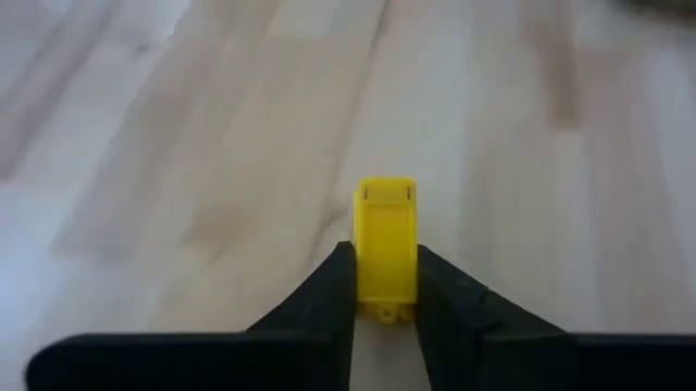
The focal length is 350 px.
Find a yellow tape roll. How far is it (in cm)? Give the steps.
Pixel: (386, 252)
Endpoints: (384, 178), (384, 324)
Span in pixels = 324 - 178 = 146 px
Physical span ≈ 4.1 cm
Depth = focal length * physical span / span in pixels = 350 * 4.1 / 146 = 9.8 cm
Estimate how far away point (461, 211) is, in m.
0.125
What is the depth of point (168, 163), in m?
0.135
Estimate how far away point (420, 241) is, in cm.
12.0
